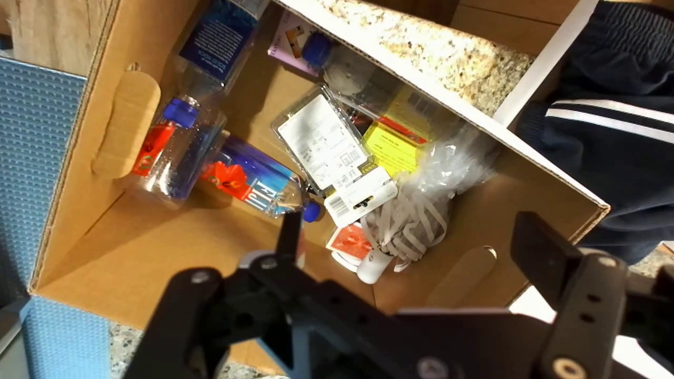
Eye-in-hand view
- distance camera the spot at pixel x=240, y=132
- Its depth is about 0.531 m.
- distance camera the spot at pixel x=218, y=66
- Its depth is about 0.388 m.
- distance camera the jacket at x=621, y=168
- Its depth is about 0.423 m.
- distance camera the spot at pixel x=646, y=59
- Its depth is about 0.409 m.
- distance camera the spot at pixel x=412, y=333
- Its depth is about 0.078 m.
